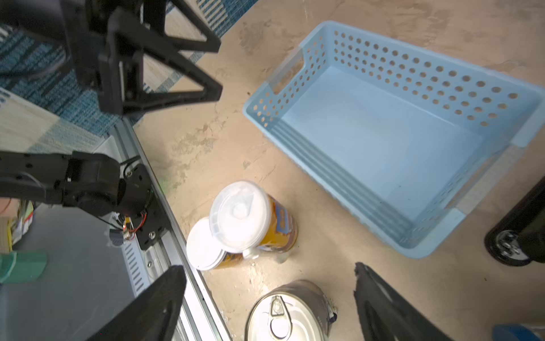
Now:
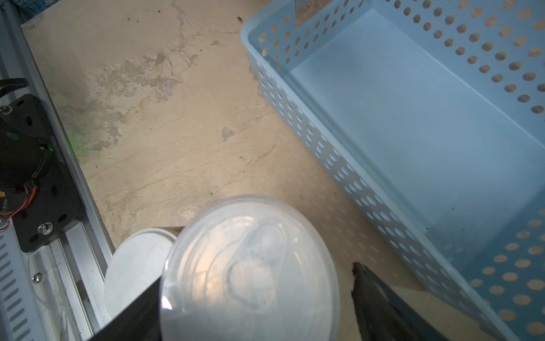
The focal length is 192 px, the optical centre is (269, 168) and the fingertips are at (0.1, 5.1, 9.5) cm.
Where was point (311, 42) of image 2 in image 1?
[290, 98]
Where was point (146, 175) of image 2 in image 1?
[202, 198]
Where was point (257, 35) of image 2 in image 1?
[251, 108]
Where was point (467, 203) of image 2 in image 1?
[409, 180]
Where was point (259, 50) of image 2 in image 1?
[254, 114]
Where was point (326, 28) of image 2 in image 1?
[297, 88]
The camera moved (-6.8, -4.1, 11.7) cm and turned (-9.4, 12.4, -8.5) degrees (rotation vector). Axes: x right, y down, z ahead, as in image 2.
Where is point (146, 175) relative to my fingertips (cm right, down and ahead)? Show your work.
Same point in image 1: (202, 198)
Lens distortion: small, but non-square pixels can throw off triangulation
Depth by eye ≈ 23.9 cm
Right of the camera = (x - centre x) * depth / focal length = (146 - 269) * 23.9 / 192 = -15.3 cm
Down from the camera = (y - centre y) * depth / focal length = (175 - 168) * 23.9 / 192 = 0.9 cm
Offset = (right, down, depth) - fingertips = (-15.3, 0.9, 23.9) - (0.1, 5.1, 9.5) = (-15.4, -4.2, 14.4) cm
Between the fingers? no
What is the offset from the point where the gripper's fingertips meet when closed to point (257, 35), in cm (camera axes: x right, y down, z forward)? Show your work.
Same point in image 1: (251, 108)
Lens distortion: small
With the camera's turn undone = (251, 108) rotated by (9.4, -12.4, 8.5) degrees = (218, 62)
Disparity in x = 218 - 257 = -39 px
Pixels from centre = 218 - 269 = -51 px
Depth = (focal length * move right - pixels from centre * move ahead) / disparity = (192 * (-6.8) - (-51) * 11.7) / (-39) = (-1305.6 - (-596.7)) / (-39) = -708.9 / (-39) = 18.2 cm
Right of the camera ≈ -1.2 cm
Down from the camera ≈ -11.7 cm
Offset = (right, down, depth) - fingertips = (-1.2, -11.7, 18.2) - (0.1, 5.1, 9.5) = (-1.3, -16.8, 8.7) cm
Between the fingers? no
